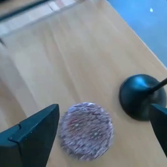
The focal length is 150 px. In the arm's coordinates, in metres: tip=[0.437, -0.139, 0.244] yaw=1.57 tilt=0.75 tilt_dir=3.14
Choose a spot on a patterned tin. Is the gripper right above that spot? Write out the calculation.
Patterned tin: pixel (86, 125)
Spot straight below the gripper: (102, 121)
Gap right in the image ~ -0.018 m
Gap up in the image ~ -0.004 m
Image right, in the arm's axes = (cos(yaw), sin(yaw)) = (cos(1.57), sin(1.57)) = (0.001, 1.000)
Image up, in the arm's axes = (-sin(yaw), cos(yaw)) = (-1.000, 0.001)
Move = gap right * image right + gap up * image up = -0.018 * (0.001, 1.000) + (-0.004) * (-1.000, 0.001) = (0.004, -0.018) m
New position = tip + move = (0.437, -0.139) + (0.004, -0.018) = (0.441, -0.157) m
Length of the move = sqrt(0.004**2 + (-0.018)**2) = 0.018 m
Lined up (within 0.02 m)? 0.018 < 0.02, so yes
